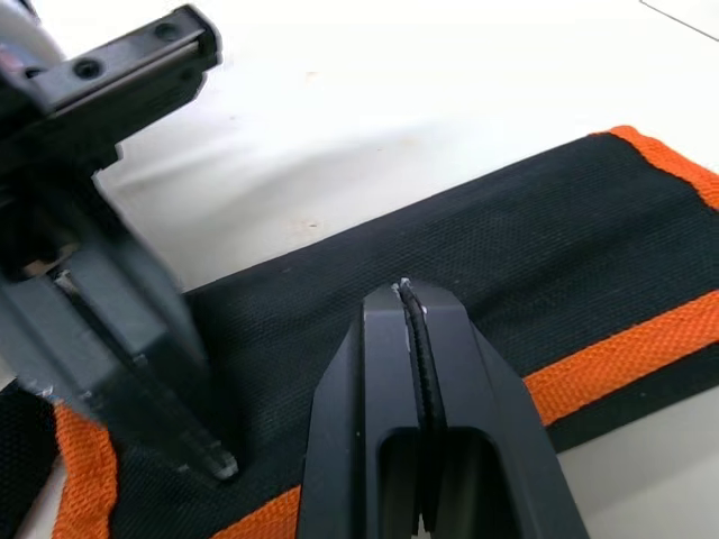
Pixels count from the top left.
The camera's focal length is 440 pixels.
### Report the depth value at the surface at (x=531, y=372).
roughly 10.0 cm

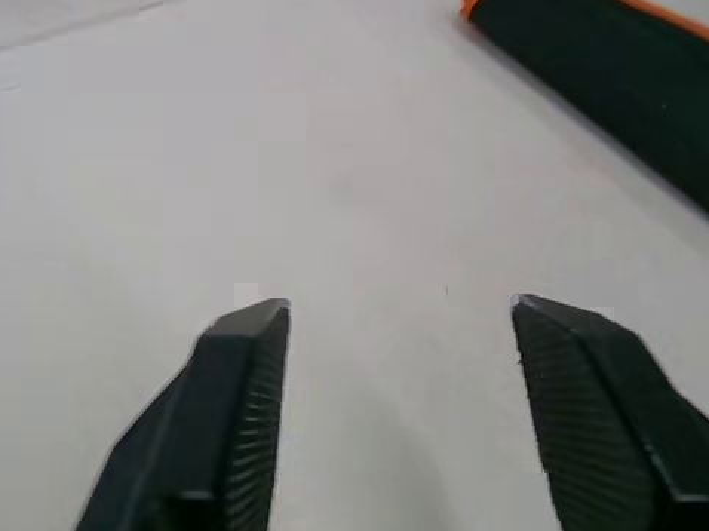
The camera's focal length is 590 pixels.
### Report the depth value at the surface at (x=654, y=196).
roughly 19.4 cm

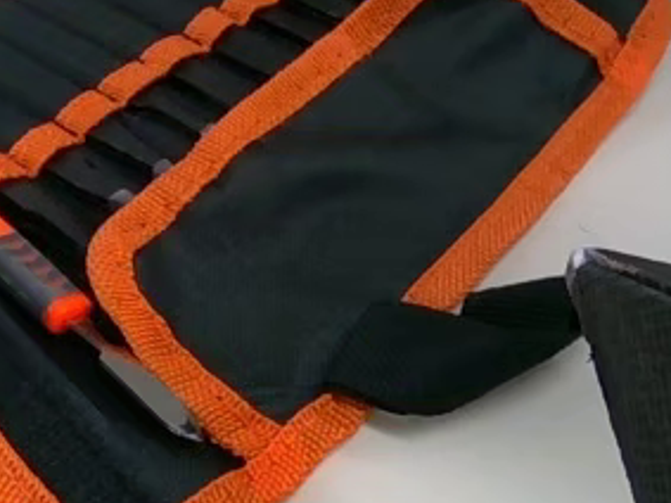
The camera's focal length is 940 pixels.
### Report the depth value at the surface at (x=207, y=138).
roughly 21.0 cm

